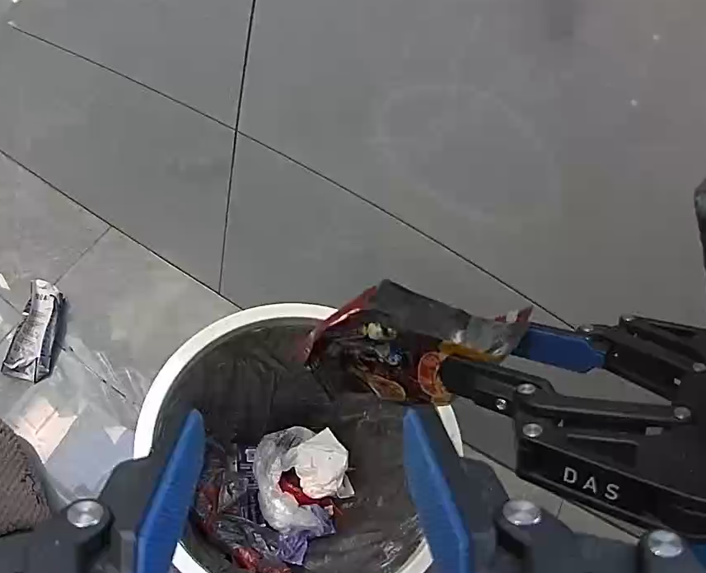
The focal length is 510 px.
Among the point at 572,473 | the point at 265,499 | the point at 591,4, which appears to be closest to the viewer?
the point at 572,473

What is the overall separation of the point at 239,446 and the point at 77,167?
1.517 feet

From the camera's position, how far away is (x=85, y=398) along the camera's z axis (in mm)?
566

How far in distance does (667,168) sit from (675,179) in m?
0.011

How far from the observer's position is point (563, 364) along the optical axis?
0.731ft

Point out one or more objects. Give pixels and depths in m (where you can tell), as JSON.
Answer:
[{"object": "dark red snack wrapper", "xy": [394, 347], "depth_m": 0.212}, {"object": "grey flattened carton", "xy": [37, 333], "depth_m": 0.566}, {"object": "round white-rimmed trash bin", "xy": [155, 413]}]

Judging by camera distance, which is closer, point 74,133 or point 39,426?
point 39,426

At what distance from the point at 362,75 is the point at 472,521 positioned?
0.334 metres

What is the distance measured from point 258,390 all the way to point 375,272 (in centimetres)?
16.4

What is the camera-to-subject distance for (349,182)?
0.433m

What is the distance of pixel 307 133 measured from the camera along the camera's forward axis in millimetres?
413

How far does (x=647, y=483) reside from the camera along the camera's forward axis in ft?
0.397

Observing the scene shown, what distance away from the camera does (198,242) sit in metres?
0.623

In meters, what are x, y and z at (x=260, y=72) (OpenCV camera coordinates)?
(-0.073, -0.176, 0.384)

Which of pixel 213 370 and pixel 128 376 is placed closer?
pixel 213 370

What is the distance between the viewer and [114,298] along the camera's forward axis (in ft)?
2.132

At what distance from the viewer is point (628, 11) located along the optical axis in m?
0.228

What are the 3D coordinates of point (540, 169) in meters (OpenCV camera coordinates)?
(0.135, -0.083, 0.338)
